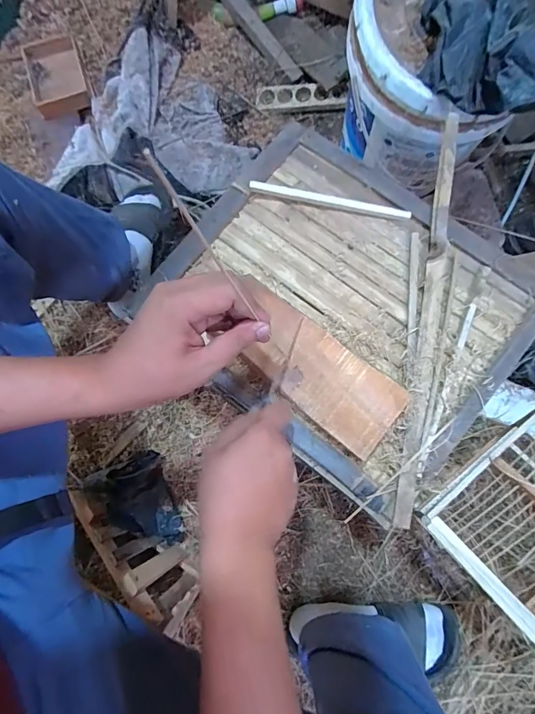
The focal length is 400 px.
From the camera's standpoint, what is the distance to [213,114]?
3.167 feet

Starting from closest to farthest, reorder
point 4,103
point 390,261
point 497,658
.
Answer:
point 390,261, point 497,658, point 4,103

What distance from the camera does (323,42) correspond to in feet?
3.22

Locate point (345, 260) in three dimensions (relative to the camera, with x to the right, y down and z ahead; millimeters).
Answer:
(98, -116, 494)

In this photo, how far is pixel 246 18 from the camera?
106.3cm

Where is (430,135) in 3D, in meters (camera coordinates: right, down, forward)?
(0.262, -0.348, 0.644)

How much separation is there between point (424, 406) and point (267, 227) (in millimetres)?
292

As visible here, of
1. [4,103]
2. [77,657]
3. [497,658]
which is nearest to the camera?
[77,657]

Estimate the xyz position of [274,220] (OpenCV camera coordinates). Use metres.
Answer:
(0.012, -0.169, 0.523)

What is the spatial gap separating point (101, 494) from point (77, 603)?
0.37 meters

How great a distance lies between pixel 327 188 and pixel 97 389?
387 mm

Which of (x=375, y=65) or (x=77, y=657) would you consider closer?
(x=77, y=657)

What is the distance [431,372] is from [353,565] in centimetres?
46.7

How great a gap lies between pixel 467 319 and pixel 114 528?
631 mm

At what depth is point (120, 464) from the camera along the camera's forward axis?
0.75 metres

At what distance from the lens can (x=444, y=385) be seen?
1.423 ft

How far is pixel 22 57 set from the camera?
0.98 m

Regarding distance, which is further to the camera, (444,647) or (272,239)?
(444,647)

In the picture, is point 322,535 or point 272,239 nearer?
point 272,239

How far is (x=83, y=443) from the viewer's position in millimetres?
780

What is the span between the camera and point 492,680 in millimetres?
565

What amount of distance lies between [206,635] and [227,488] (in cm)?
10.1

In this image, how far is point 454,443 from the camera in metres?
0.42
